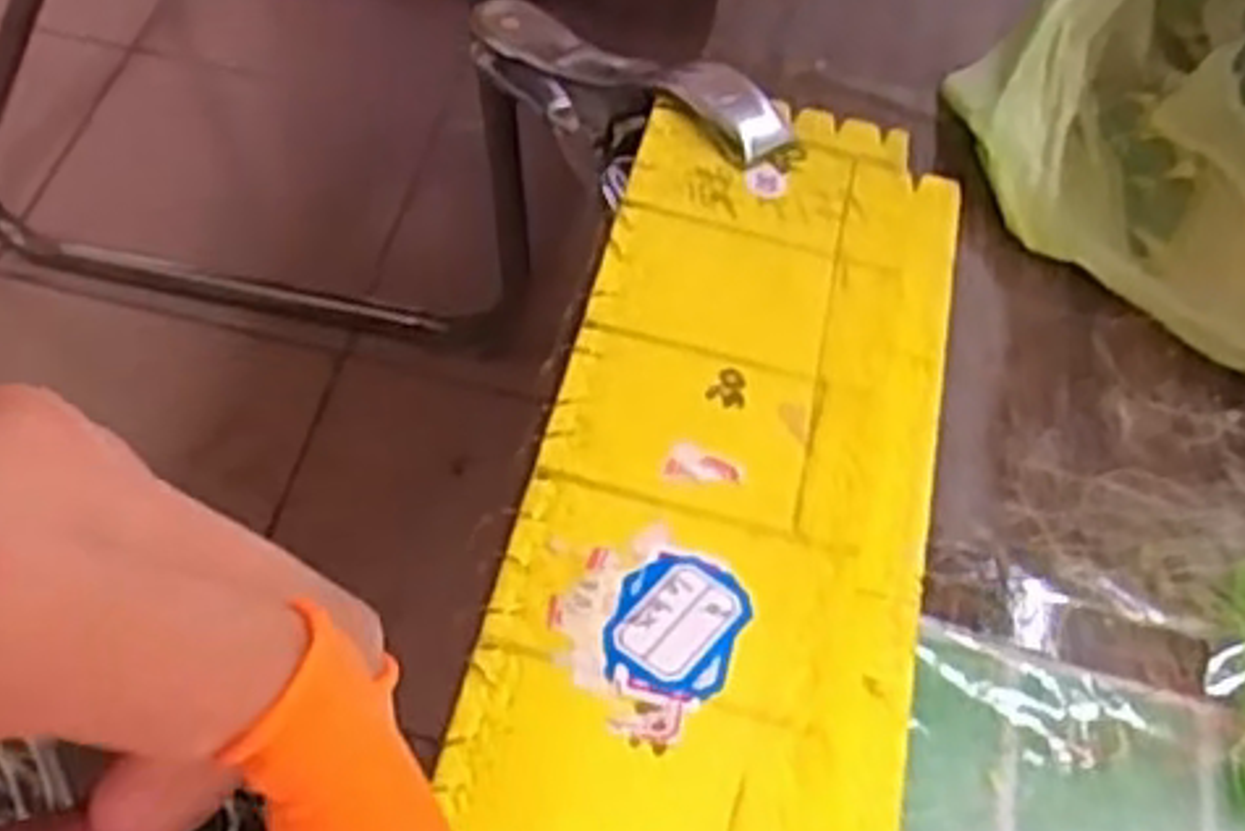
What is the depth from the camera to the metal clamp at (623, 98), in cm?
41.5
